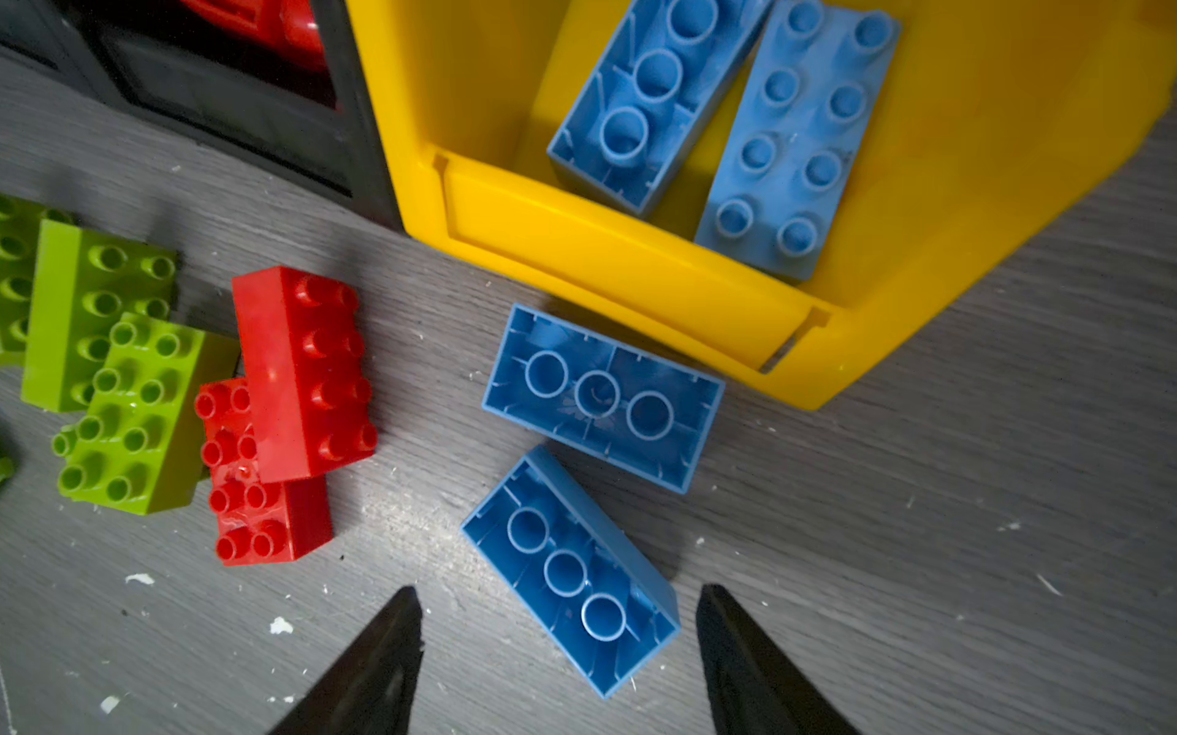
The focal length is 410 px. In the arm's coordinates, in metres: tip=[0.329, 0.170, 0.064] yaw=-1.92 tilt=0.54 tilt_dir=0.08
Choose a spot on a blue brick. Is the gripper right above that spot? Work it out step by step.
Blue brick: pixel (594, 590)
Where the gripper would land: (583, 553)
Gap right in the image ~ 0.004 m
Gap up in the image ~ -0.010 m
Image right, in the arm's axes = (cos(yaw), sin(yaw)) = (cos(-1.92), sin(-1.92)) = (-0.342, -0.940)
Image up, in the arm's axes = (-sin(yaw), cos(yaw)) = (0.940, -0.342)
Move = gap right * image right + gap up * image up = 0.004 * (-0.342, -0.940) + (-0.010) * (0.940, -0.342) = (-0.011, 0.000) m
Goal = tip + move = (0.329, 0.170) + (-0.011, 0.000) = (0.318, 0.170) m
Distance to move = sqrt((-0.011)**2 + 0.000**2) = 0.011 m
Lined up (within 0.02 m)? 0.011 < 0.02, so yes
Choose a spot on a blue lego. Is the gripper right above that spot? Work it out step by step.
Blue lego: pixel (827, 49)
Where the gripper would land: (583, 553)
Gap right in the image ~ 0.064 m
Gap up in the image ~ 0.125 m
Image right, in the arm's axes = (cos(yaw), sin(yaw)) = (cos(-1.92), sin(-1.92)) = (-0.342, -0.940)
Image up, in the arm's axes = (-sin(yaw), cos(yaw)) = (0.940, -0.342)
Move = gap right * image right + gap up * image up = 0.064 * (-0.342, -0.940) + 0.125 * (0.940, -0.342) = (0.096, -0.103) m
Goal = tip + move = (0.329, 0.170) + (0.096, -0.103) = (0.425, 0.067) m
Distance to move = sqrt(0.096**2 + (-0.103)**2) = 0.141 m
Lined up (within 0.02 m)? 0.141 >= 0.02, so no
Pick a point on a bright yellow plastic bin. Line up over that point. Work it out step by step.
Bright yellow plastic bin: pixel (1024, 98)
Where the gripper would land: (583, 553)
Gap right in the image ~ 0.072 m
Gap up in the image ~ 0.085 m
Image right, in the arm's axes = (cos(yaw), sin(yaw)) = (cos(-1.92), sin(-1.92)) = (-0.342, -0.940)
Image up, in the arm's axes = (-sin(yaw), cos(yaw)) = (0.940, -0.342)
Move = gap right * image right + gap up * image up = 0.072 * (-0.342, -0.940) + 0.085 * (0.940, -0.342) = (0.055, -0.097) m
Goal = tip + move = (0.329, 0.170) + (0.055, -0.097) = (0.384, 0.073) m
Distance to move = sqrt(0.055**2 + (-0.097)**2) = 0.112 m
Lined up to begin with (within 0.02 m)? 0.112 >= 0.02, so no
